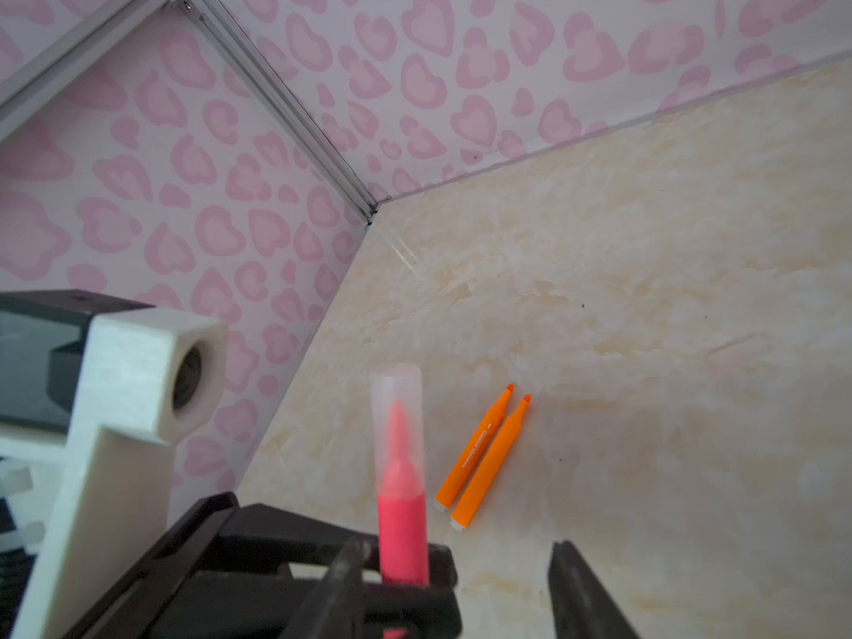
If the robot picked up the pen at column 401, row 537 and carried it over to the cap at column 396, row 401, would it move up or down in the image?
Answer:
up
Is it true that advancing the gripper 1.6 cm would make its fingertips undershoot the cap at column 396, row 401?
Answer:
yep
